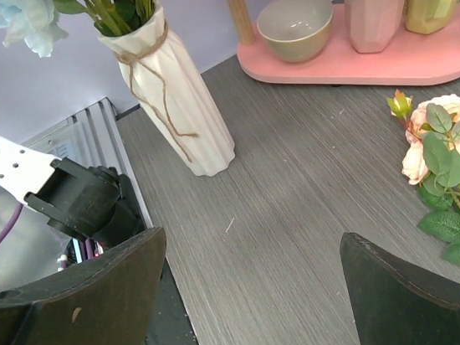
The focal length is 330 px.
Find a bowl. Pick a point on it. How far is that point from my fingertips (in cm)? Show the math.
Where the fingertips would meet: at (251, 240), depth ≈ 14.9 cm
Bowl: at (293, 27), depth ≈ 52.3 cm
Ahead = object depth - fingertip depth = 52.3 - 14.9 = 37.4 cm
Right of the fingertips ≈ 6.2 cm
Down from the fingertips ≈ -29.7 cm
Straight-line distance = sqrt(ahead^2 + right^2 + down^2) = sqrt(37.4^2 + 6.2^2 + (-29.7)^2) = 48.2 cm
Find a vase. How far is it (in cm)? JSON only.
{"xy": [158, 69], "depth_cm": 32.8}
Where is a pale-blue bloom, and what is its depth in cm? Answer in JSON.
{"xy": [30, 20], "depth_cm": 21.5}
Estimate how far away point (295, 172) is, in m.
0.470
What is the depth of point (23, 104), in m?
0.600
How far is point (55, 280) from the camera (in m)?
0.086
